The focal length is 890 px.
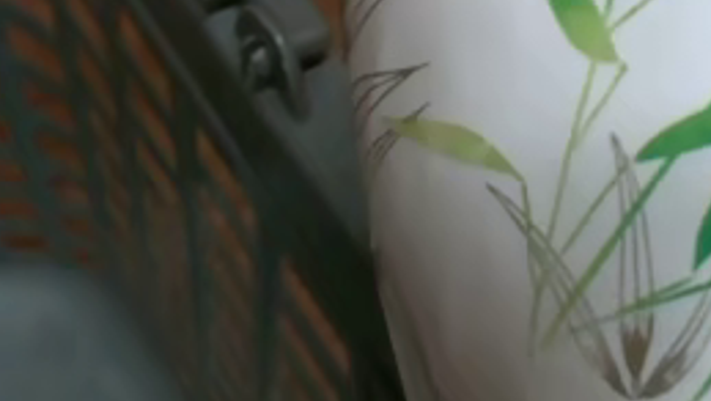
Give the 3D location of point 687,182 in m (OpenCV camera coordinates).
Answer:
(0.023, -0.001, 0.059)

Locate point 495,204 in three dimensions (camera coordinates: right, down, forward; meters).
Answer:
(0.010, 0.000, 0.066)

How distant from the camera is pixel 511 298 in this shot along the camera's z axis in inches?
2.56

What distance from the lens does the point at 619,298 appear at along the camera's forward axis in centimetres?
6.1

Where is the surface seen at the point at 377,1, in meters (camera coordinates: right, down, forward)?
(0.002, -0.016, 0.072)

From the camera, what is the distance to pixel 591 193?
0.06 m

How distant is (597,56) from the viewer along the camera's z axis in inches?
2.42

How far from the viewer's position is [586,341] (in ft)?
0.20

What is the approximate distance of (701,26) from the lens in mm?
59

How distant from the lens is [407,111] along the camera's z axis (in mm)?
70

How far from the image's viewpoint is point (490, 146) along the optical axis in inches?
2.58

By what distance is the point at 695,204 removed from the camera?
59mm
